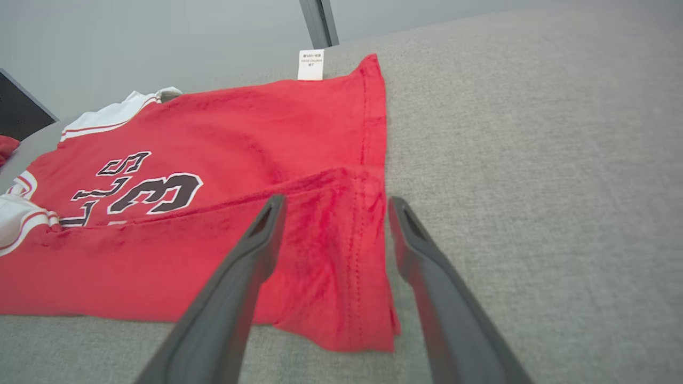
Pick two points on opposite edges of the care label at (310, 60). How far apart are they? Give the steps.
Physical size ≈ 3.1 cm
Edge pixels: (310, 80), (311, 49)
Size in the image = √((311 - 310)² + (80 - 49)²) = 31 px
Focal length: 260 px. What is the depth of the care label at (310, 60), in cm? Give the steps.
Depth = focal length · physical size / size in the image = 260 · 3.1 / 31 = 26.0 cm
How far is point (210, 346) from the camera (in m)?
0.054
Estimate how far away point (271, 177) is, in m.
0.186
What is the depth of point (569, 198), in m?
0.132
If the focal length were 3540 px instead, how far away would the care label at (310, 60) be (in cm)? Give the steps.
Depth = focal length · physical size / size in the image = 3540 · 3.1 / 31 = 354.0 cm
